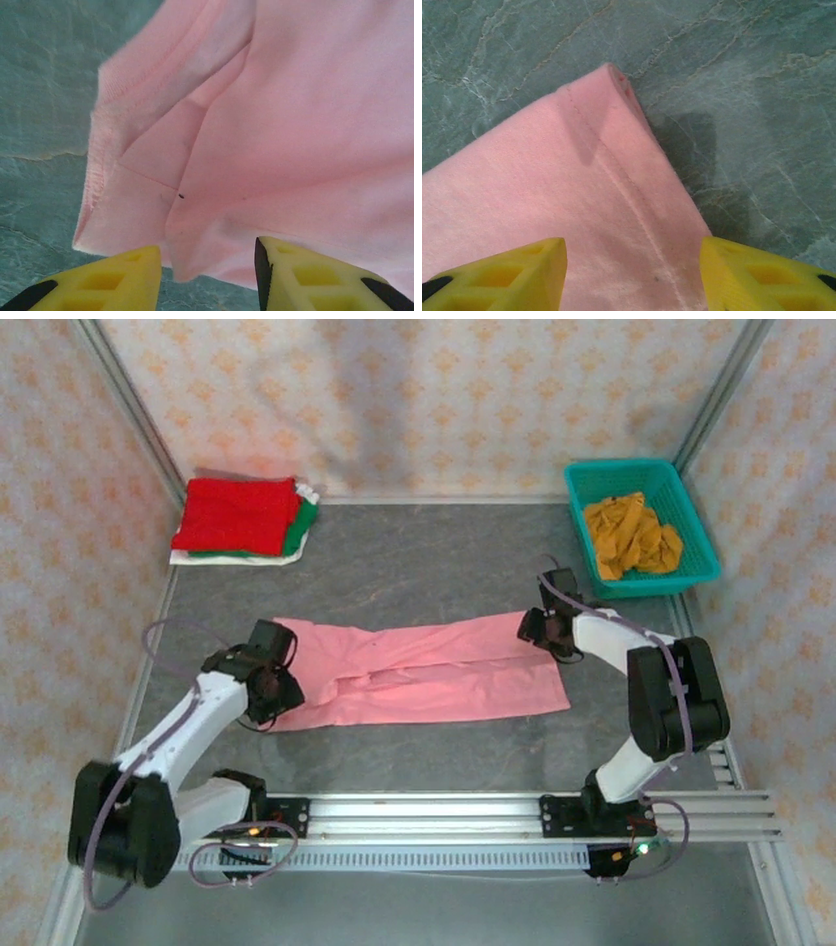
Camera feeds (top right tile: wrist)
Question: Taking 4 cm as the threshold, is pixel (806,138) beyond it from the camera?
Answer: Yes

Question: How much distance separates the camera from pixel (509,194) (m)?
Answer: 0.101

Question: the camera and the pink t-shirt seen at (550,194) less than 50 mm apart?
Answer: No

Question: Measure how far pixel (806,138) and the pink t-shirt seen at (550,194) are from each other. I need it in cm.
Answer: 10.0

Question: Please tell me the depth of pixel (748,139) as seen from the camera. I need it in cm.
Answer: 10.0

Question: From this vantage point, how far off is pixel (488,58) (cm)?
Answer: 12.0

